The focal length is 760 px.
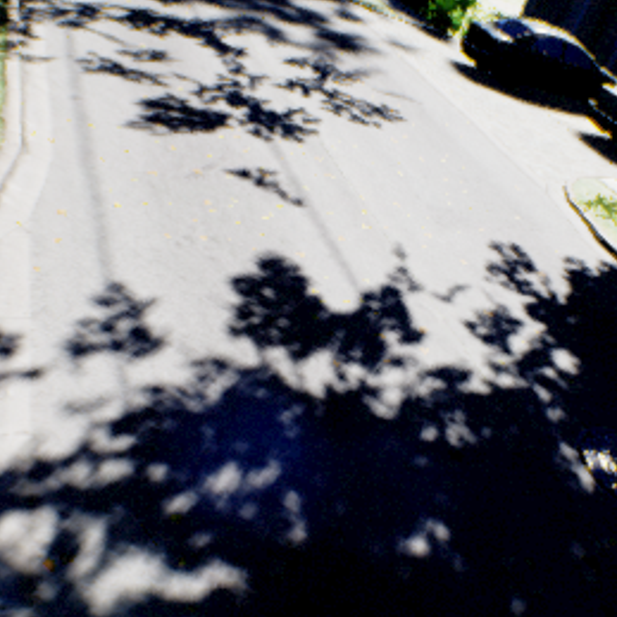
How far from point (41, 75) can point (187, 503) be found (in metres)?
7.83

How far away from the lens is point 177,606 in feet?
15.2

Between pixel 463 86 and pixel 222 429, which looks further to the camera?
pixel 463 86

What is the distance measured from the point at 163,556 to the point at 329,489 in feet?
4.64

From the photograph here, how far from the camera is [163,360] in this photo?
6.48m

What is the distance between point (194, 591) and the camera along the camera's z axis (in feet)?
15.6

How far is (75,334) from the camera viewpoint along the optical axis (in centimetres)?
643

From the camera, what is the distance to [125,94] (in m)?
11.3

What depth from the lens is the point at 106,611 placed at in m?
4.49

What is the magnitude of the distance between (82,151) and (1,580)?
237 inches

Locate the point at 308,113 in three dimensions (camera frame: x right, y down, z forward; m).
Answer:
(0.04, -3.39, 13.06)

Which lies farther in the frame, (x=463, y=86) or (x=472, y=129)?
(x=463, y=86)

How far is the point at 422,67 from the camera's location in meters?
18.6

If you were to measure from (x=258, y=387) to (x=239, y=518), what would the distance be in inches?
57.7

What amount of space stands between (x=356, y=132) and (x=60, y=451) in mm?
8998

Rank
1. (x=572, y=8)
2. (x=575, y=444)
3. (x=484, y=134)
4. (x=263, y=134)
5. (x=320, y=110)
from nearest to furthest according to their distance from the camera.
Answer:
(x=575, y=444) < (x=263, y=134) < (x=320, y=110) < (x=484, y=134) < (x=572, y=8)

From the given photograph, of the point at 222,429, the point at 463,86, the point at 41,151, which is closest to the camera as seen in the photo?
the point at 222,429

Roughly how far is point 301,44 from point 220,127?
6.58 meters

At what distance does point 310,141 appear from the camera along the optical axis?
11938mm

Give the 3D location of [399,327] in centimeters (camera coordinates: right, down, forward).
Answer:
(99, 18, 806)

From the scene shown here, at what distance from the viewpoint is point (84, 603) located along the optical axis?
14.7ft

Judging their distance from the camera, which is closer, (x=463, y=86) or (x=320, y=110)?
(x=320, y=110)

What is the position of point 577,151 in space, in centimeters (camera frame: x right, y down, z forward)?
(607, -356, 1661)
